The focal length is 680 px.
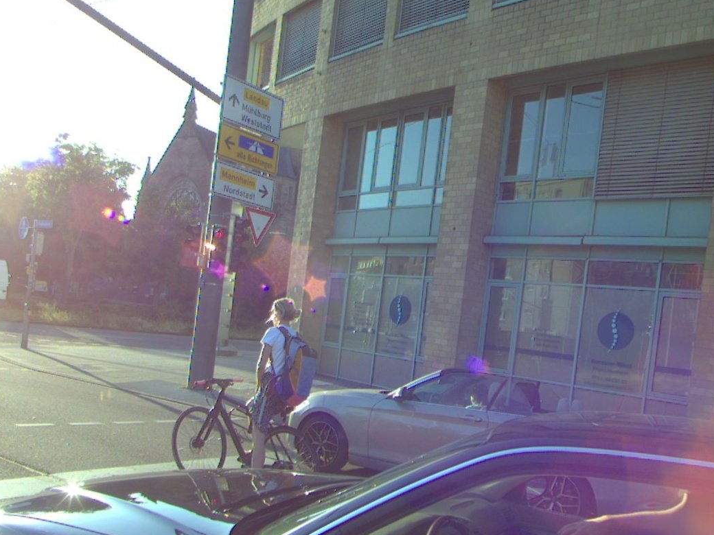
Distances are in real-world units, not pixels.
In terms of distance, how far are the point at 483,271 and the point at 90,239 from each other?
2067 inches

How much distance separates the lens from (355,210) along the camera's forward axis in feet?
64.5

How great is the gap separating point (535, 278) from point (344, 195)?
6.41 meters

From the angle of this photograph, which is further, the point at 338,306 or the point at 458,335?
the point at 338,306

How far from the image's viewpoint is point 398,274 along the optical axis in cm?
1987

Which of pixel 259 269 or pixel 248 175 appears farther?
pixel 259 269

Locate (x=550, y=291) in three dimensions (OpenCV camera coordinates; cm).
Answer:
(397, 47, 1386)

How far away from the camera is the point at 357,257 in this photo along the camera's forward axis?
59.5 feet

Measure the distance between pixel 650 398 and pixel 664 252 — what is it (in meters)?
2.57

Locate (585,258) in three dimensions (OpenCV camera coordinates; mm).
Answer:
(4505, -166, 13343)

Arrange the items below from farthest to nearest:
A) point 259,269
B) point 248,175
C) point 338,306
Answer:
1. point 259,269
2. point 338,306
3. point 248,175

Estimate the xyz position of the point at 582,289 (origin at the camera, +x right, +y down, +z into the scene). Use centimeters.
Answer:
(439, 42, 1317)

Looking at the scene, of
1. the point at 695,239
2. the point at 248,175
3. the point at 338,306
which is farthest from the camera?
the point at 338,306

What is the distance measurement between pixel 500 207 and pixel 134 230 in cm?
5255

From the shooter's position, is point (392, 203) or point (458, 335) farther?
point (392, 203)

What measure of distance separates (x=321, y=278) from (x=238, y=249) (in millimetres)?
5767

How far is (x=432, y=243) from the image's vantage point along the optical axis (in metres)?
15.8

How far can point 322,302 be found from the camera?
61.6 feet

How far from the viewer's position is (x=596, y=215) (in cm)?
1334

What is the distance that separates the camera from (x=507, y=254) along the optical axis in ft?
47.9

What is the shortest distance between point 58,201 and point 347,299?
118ft

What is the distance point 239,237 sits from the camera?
23573mm

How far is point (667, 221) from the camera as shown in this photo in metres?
12.4
